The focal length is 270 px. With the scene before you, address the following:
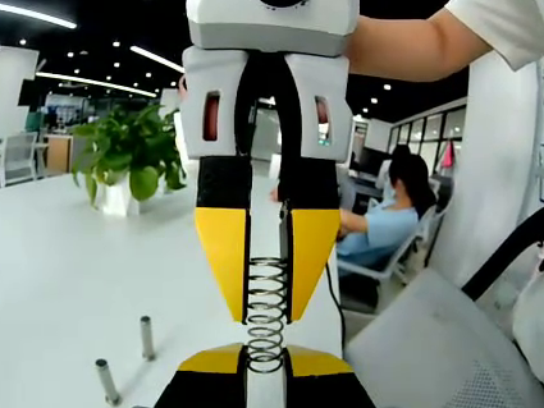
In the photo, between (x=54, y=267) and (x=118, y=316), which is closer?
(x=118, y=316)

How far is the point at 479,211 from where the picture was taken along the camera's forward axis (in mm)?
2025

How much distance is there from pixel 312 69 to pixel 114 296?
38.2 centimetres

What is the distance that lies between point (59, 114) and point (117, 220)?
6.289m

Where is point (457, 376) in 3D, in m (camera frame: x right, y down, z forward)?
(0.175, 0.151, 0.167)

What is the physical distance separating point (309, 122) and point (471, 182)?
9.620 ft

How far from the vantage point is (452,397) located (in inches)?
6.13

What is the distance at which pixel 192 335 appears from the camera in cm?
30.2

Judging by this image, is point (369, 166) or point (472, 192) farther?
point (369, 166)

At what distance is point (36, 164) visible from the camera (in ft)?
7.241

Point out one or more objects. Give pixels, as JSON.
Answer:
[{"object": "spring", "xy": [266, 338]}]

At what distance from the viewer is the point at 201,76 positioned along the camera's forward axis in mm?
114

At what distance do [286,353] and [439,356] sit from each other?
21.1 centimetres

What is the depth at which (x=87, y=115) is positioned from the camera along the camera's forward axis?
5.183 meters

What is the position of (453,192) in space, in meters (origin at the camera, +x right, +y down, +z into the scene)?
(2.043, -0.181, 2.562)

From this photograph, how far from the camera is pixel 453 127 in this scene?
3.641 metres

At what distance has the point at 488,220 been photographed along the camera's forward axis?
185.7 centimetres

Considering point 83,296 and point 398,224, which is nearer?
point 83,296
